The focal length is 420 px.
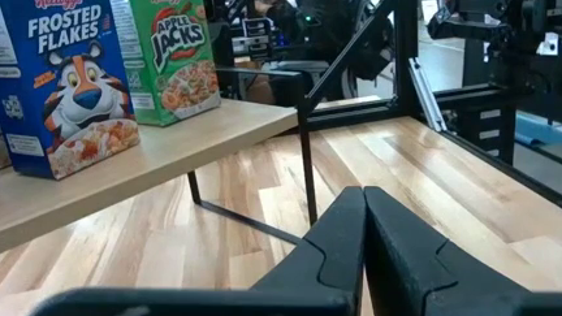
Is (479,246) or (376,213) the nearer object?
(376,213)

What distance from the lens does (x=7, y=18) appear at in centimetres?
26.4

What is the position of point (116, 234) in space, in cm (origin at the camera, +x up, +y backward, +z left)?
(-8.9, -52.4, 19.1)

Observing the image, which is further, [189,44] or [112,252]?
[112,252]

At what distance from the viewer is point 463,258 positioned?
66mm

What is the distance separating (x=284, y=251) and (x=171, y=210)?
192 mm

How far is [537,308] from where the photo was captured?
0.111 ft

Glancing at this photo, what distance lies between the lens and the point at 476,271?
0.062 metres

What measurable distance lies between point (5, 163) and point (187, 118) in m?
0.139

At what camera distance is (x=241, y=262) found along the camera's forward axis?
1.437 feet

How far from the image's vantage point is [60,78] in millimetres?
291

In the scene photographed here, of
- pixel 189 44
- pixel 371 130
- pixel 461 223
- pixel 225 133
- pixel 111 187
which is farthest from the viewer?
pixel 371 130

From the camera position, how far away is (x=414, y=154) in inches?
25.00

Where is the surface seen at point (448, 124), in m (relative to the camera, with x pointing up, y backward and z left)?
(0.066, -0.797, -0.330)

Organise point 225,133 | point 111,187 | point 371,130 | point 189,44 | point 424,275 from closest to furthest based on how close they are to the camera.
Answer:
point 424,275 < point 111,187 < point 225,133 < point 189,44 < point 371,130

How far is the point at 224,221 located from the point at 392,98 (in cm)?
46.4

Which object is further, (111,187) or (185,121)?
(185,121)

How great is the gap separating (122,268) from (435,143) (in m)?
0.481

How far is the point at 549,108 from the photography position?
2.683 metres

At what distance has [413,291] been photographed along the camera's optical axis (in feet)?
0.209

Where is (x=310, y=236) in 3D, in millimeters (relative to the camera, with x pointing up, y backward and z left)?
(-14, -77, -5)

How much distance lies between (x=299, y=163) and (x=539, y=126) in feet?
9.025

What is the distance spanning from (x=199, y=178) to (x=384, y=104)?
15.41 inches
